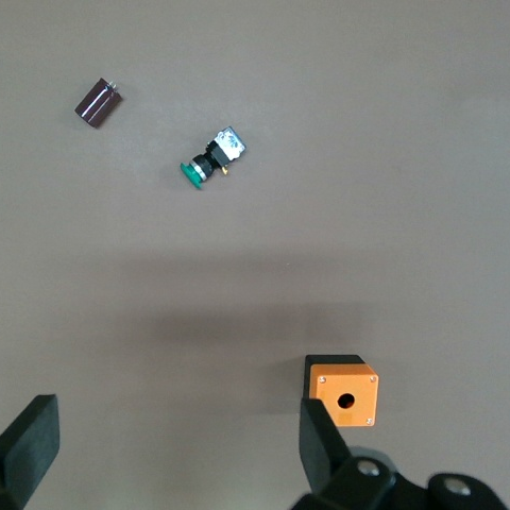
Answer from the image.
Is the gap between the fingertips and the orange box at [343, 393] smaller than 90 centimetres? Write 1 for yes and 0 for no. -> 1
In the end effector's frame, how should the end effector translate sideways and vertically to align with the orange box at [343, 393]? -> right 18.3 centimetres / down 15.3 centimetres
